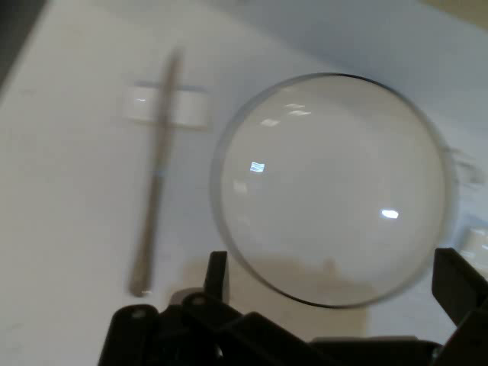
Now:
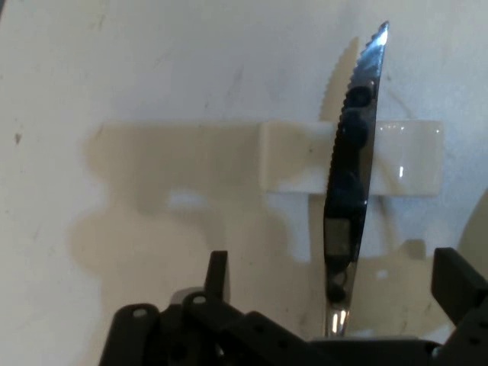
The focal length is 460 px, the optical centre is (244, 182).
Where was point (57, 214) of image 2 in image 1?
[40, 127]
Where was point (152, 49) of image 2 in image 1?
[97, 55]
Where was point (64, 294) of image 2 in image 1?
[35, 166]
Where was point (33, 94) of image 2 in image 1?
[42, 71]
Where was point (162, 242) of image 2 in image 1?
[85, 144]
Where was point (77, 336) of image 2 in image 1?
[36, 188]
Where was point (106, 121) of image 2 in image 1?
[71, 86]
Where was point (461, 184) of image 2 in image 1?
[225, 128]
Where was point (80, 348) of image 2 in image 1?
[36, 194]
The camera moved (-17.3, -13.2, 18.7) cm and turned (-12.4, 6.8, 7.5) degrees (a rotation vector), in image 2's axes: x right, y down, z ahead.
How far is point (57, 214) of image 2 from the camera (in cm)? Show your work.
Same point in image 1: (40, 127)
Lens distortion: small
With the camera's turn undone = (40, 127) rotated by (12.4, -6.8, -7.5) degrees = (-54, 49)
Parallax in y = 49 − 214 = -165 px
Pixels from centre = 49 − 182 = -133 px
Depth = (focal length × move down − pixels from centre × move ahead) ÷ parallax = (460 × (-13.2) − (-133) × 18.7) ÷ (-165) = (-6072 − (-2487.1)) ÷ (-165) = -3584.9 ÷ (-165) = 21.7 cm
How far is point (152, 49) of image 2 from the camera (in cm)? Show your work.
Same point in image 1: (97, 55)
Lens distortion: small
With the camera's turn undone = (97, 55) rotated by (12.4, -6.8, -7.5) degrees = (-7, -43)
Parallax in x = -7 − 152 = -159 px
Pixels from centre = -7 − 244 = -251 px
Depth = (focal length × move right − pixels from centre × move ahead) ÷ parallax = (460 × (-17.3) − (-251) × 18.7) ÷ (-159) = (-7958 − (-4693.7)) ÷ (-159) = -3264.3 ÷ (-159) = 20.5 cm
